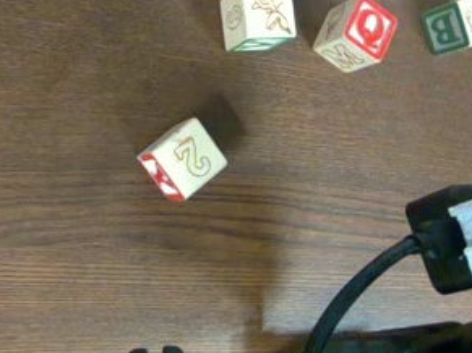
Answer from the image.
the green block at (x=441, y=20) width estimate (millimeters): 25
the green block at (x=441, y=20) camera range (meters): 0.34
